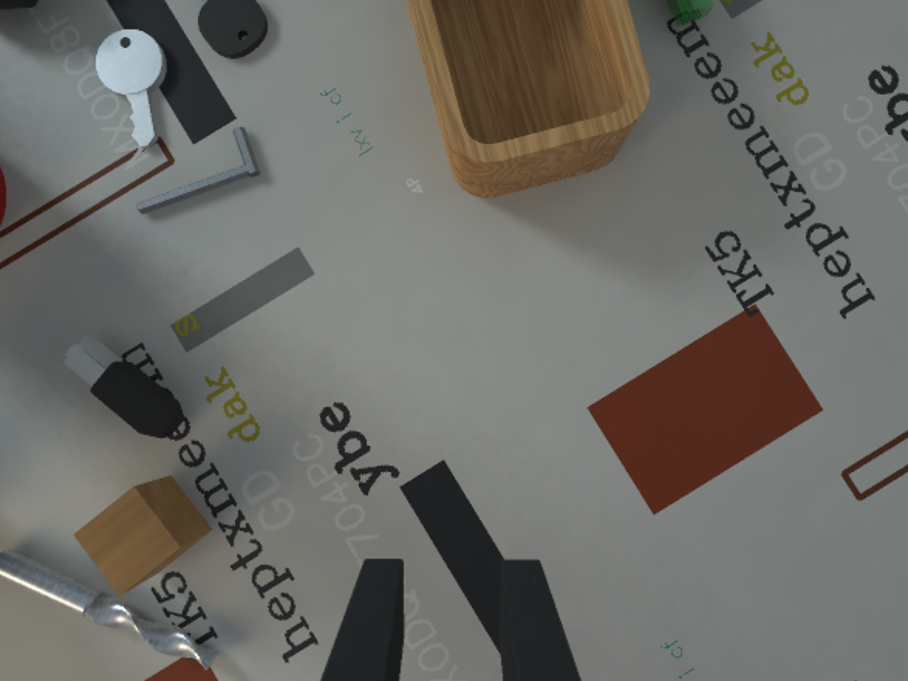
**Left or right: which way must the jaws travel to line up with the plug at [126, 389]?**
left

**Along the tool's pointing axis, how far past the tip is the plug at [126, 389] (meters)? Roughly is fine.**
0.11m

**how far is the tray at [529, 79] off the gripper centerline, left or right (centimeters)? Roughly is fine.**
right: 3cm

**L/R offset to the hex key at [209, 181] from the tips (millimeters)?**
left: 88mm

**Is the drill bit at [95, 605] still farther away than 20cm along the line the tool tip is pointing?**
no

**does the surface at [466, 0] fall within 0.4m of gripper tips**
yes

